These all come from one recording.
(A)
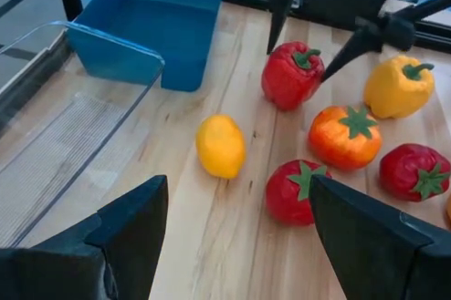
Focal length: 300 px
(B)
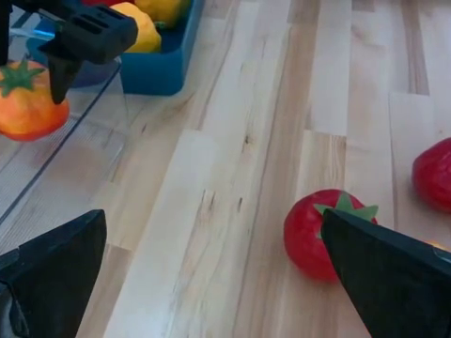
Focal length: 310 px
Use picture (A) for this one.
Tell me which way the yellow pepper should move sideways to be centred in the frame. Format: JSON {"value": "left"}
